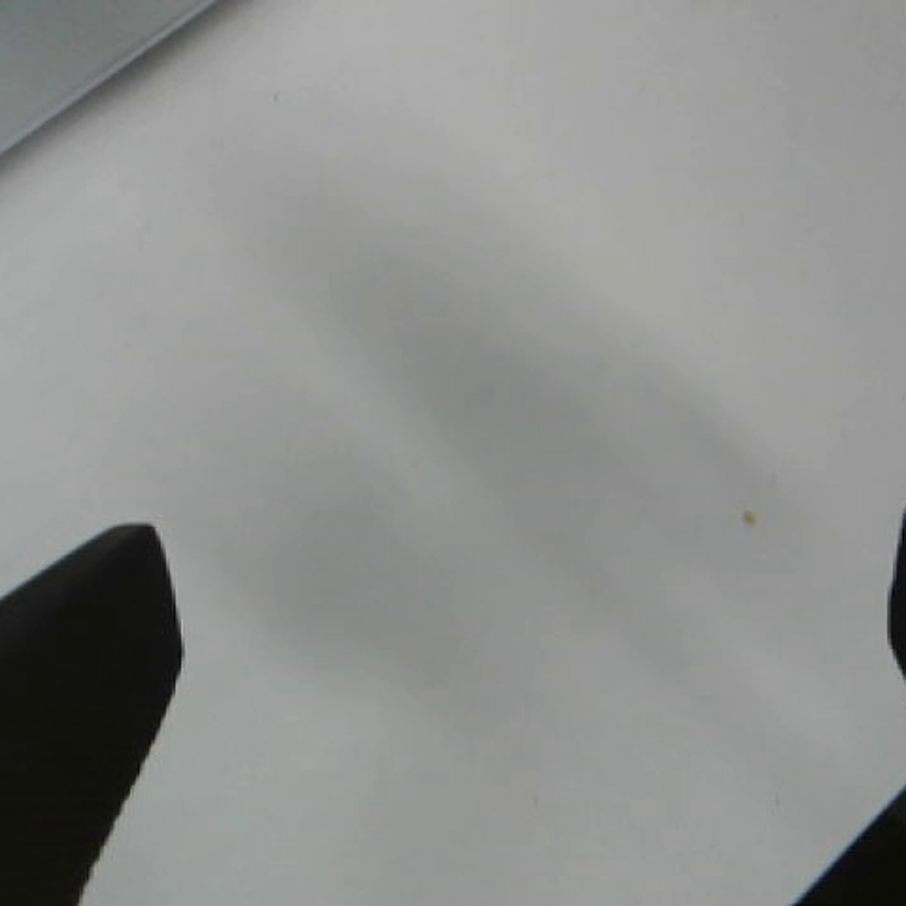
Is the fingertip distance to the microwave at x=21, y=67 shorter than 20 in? Yes
